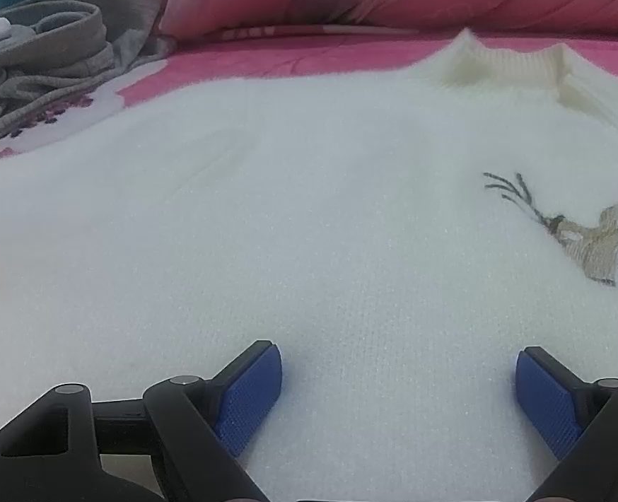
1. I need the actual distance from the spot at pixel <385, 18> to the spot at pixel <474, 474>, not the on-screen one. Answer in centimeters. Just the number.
43.9
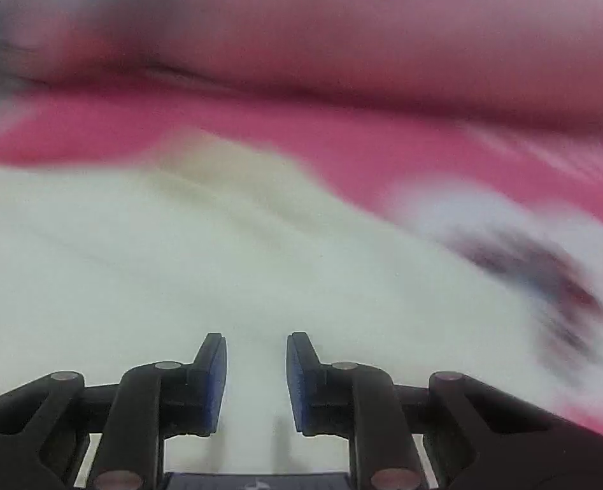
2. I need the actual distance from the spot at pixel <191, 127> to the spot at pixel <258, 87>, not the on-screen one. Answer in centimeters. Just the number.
8.4
